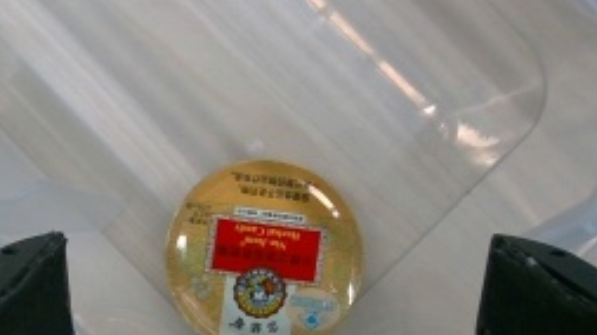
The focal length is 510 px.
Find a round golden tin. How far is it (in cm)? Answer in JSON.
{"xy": [263, 251], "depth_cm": 17.5}
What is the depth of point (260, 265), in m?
0.175
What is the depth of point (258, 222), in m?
0.175
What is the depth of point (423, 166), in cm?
20.3
